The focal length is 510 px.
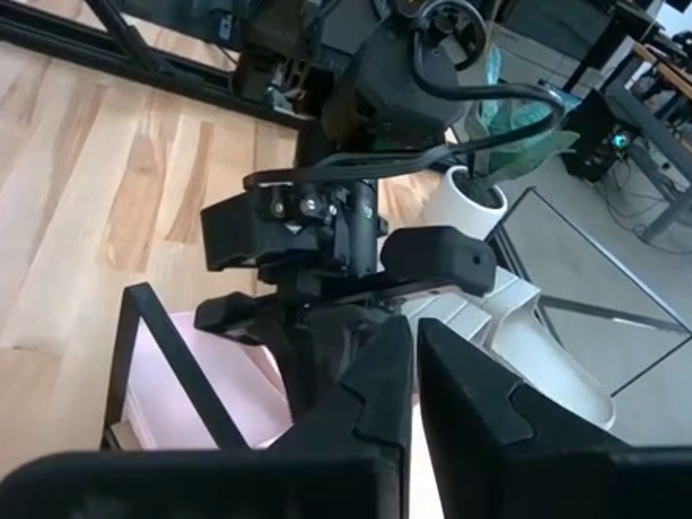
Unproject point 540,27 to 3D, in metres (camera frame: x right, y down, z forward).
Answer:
(1.888, -2.255, 4.825)

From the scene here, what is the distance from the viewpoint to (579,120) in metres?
3.592

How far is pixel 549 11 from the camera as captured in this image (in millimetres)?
4739

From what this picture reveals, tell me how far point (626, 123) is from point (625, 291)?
1.346 metres

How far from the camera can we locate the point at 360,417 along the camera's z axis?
0.065 metres

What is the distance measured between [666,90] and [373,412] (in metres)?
4.149

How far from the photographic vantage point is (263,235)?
0.827 ft

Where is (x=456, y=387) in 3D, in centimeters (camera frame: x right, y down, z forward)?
(1.7, 2.0, 7.8)

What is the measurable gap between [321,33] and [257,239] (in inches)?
6.78

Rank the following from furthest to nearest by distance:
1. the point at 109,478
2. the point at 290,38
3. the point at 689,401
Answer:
1. the point at 689,401
2. the point at 290,38
3. the point at 109,478

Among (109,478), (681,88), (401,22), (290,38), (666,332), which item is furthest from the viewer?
(681,88)

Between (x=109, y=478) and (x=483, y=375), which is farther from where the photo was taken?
(x=483, y=375)

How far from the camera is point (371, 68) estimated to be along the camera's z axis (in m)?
0.261

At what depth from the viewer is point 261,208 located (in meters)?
0.253

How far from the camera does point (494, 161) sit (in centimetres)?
64.3

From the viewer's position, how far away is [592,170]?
3520 millimetres

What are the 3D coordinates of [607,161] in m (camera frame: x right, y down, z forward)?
(1.840, -0.691, 3.482)

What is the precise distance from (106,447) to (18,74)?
471 mm

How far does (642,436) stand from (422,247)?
2.118 meters

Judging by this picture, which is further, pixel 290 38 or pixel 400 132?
pixel 290 38

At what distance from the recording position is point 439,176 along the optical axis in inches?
33.15

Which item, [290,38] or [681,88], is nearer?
[290,38]

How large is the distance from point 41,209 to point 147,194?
0.099 m
